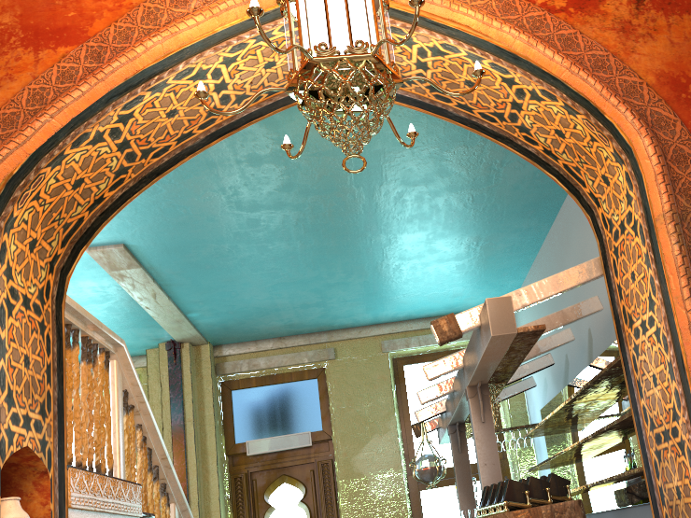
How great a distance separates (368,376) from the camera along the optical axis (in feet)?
39.4

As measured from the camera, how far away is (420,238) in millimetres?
9066

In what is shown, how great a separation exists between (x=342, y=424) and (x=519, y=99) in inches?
296

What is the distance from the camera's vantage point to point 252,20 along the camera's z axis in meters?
5.01

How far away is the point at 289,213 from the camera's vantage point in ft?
26.5

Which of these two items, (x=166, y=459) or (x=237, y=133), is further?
(x=166, y=459)

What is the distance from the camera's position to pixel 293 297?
10532 mm

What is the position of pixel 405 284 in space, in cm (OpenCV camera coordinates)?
(80, 33, 1055)

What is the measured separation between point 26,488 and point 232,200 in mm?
3417

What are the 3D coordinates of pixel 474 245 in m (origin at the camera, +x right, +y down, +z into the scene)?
(1.54, -0.16, 9.48)

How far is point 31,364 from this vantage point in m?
4.91

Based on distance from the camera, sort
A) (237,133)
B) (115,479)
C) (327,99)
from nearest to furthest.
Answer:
1. (327,99)
2. (115,479)
3. (237,133)

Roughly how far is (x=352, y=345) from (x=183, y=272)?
11.9 feet

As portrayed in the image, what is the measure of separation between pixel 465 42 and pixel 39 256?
9.32ft

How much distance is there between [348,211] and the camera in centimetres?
817

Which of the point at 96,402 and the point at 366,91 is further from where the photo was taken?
the point at 96,402

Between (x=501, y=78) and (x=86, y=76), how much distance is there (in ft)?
7.87

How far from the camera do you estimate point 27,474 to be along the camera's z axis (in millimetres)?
4918

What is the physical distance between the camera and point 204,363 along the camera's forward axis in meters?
11.9

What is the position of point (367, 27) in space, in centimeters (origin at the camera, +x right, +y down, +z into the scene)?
(9, -103, 370)

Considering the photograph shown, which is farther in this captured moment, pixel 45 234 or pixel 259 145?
pixel 259 145

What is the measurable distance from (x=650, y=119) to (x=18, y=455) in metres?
4.04

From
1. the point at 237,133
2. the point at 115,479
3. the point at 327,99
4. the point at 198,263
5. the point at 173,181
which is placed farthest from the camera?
the point at 198,263
